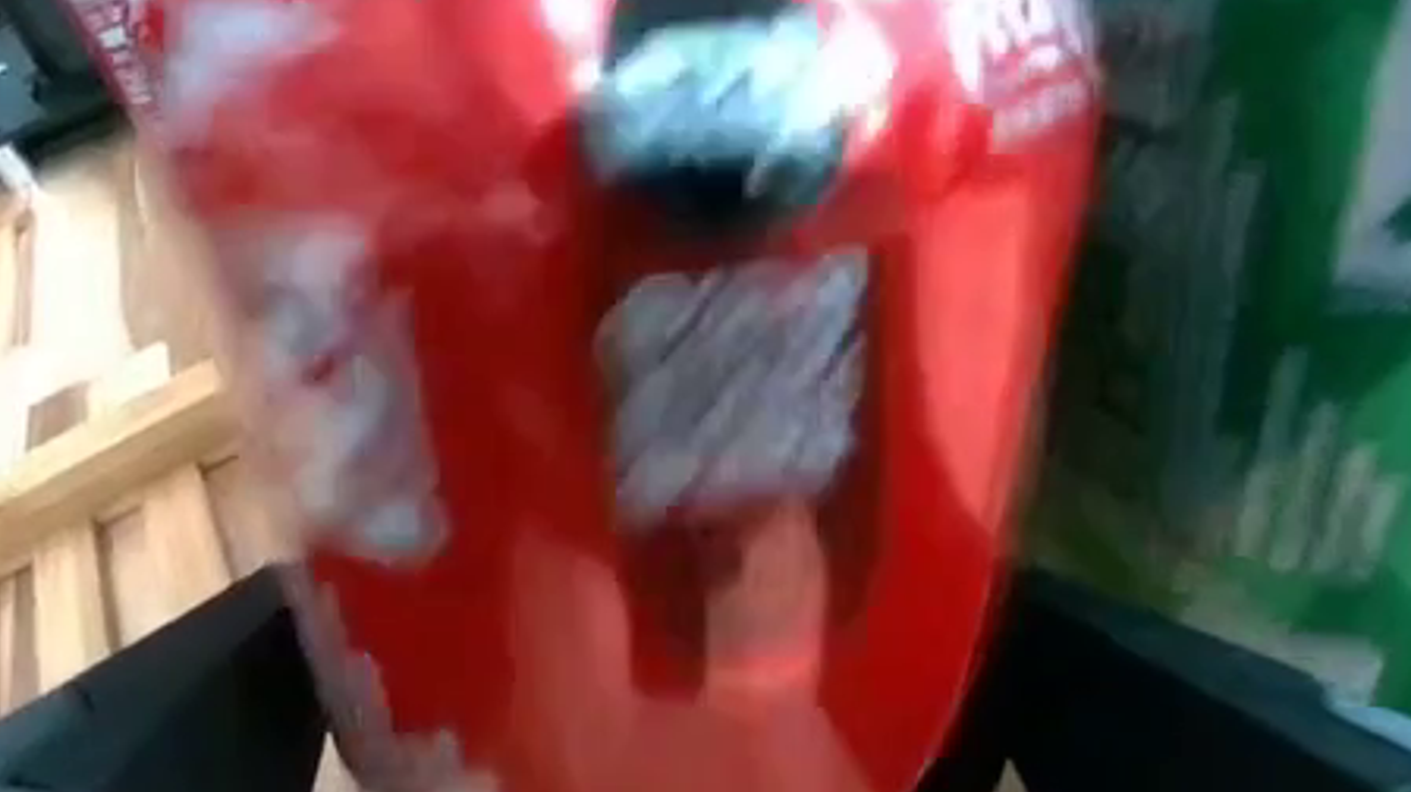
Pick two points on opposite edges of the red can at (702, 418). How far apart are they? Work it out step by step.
Physical size ≈ 5.4 cm
Edges: (271, 418), (1029, 418)
Size in pixels = 1029 - 271 = 758 px
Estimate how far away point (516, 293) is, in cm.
6.0
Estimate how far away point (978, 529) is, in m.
0.07
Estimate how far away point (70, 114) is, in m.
0.45
